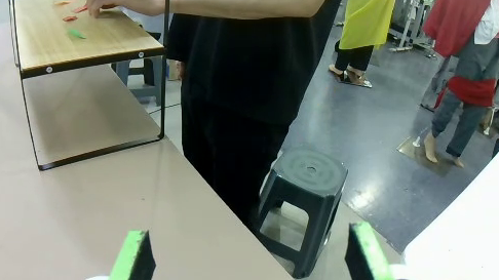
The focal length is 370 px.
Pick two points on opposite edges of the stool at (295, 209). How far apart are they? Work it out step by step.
Real size ≈ 43.1 cm
Endpoints: (279, 255), (317, 153)
Apparent size = √((317 − 279)² + (255 − 153)²) = 109 px
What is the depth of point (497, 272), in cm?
43.3
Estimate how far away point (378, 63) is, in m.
3.820
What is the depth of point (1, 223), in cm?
39.8
